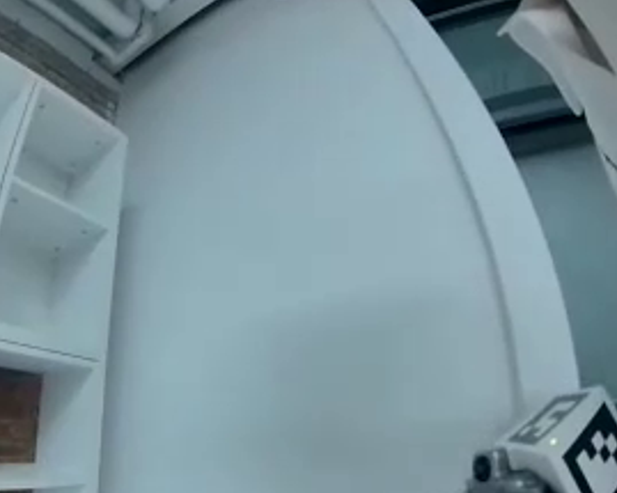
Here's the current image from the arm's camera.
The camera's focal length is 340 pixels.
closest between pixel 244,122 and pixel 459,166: Pixel 459,166.
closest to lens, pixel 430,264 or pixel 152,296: Pixel 430,264.
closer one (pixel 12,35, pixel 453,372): Pixel 453,372.
